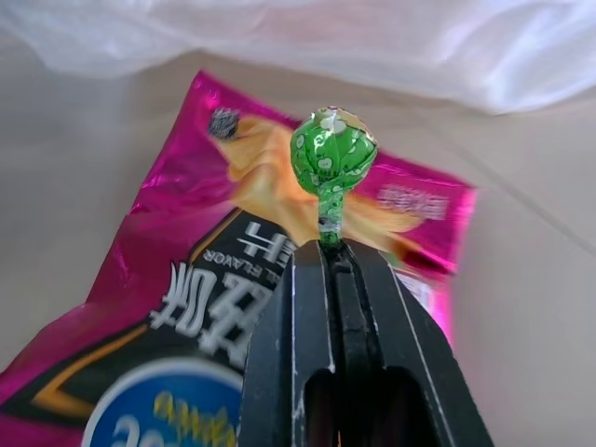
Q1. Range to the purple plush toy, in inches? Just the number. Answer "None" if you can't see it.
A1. None

